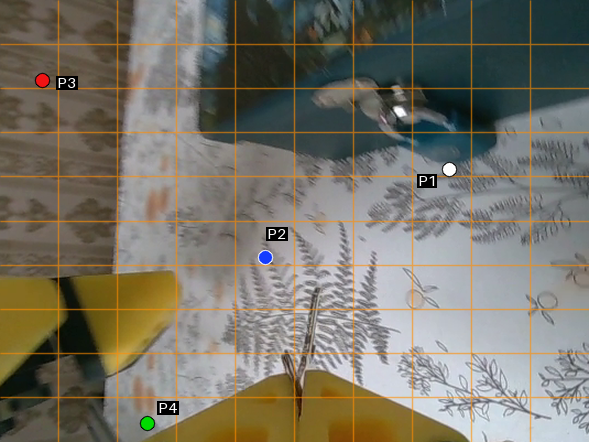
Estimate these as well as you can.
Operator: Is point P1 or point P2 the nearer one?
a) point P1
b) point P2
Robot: a)
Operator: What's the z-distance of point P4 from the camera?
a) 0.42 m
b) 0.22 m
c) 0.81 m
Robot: a)
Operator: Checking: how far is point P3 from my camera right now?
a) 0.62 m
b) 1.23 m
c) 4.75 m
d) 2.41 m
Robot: a)
